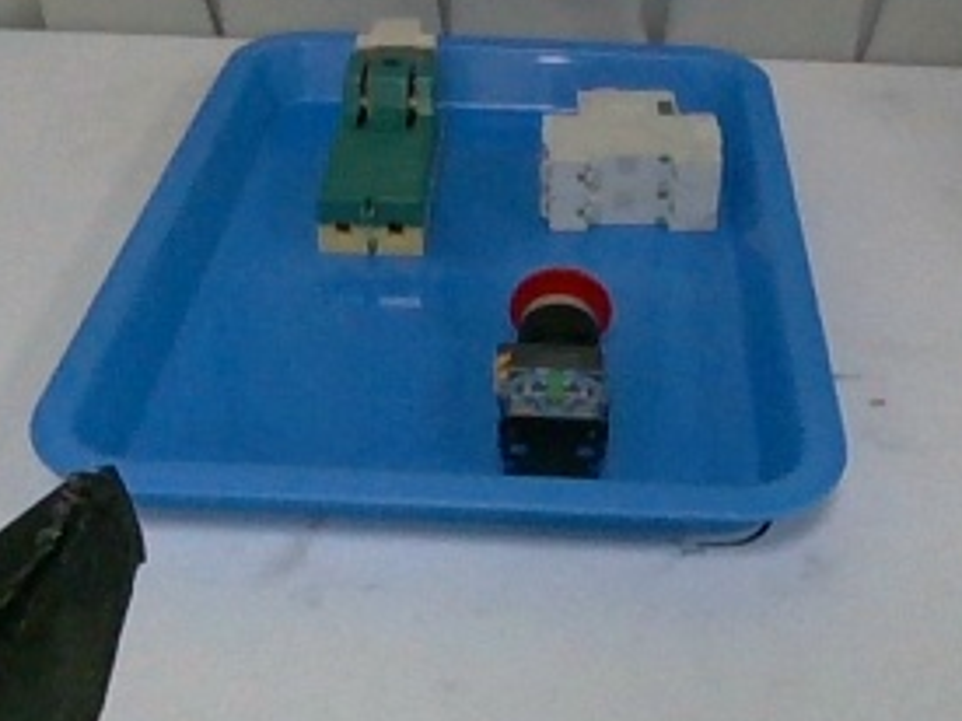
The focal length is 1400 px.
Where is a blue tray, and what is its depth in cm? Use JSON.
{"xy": [246, 365], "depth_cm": 52.4}
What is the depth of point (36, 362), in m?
0.521
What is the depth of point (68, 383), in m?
0.457
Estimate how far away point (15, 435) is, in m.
0.487
